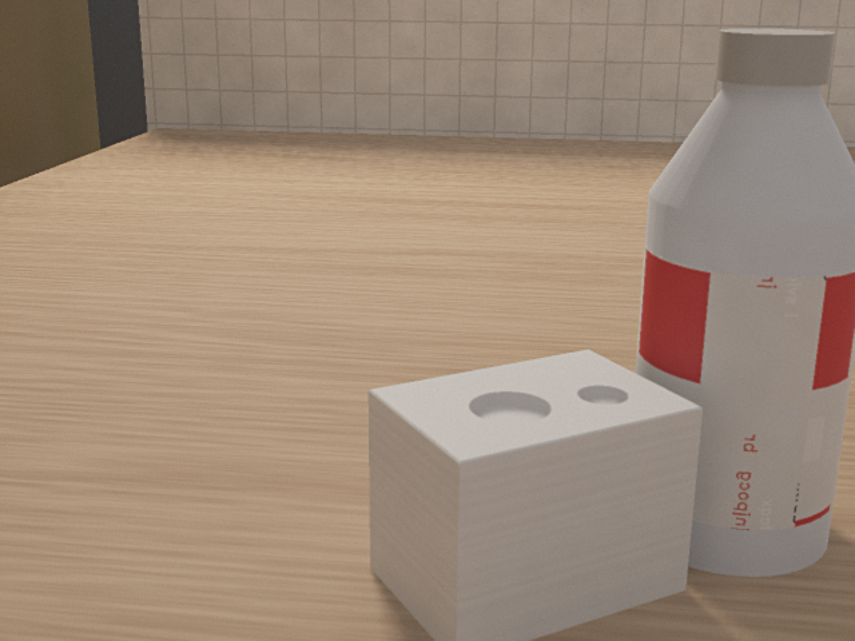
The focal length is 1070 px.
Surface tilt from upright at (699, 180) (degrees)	31
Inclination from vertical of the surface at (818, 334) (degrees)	0
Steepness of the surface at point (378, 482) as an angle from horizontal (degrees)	90
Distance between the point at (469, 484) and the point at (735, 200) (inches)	4
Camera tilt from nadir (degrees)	72
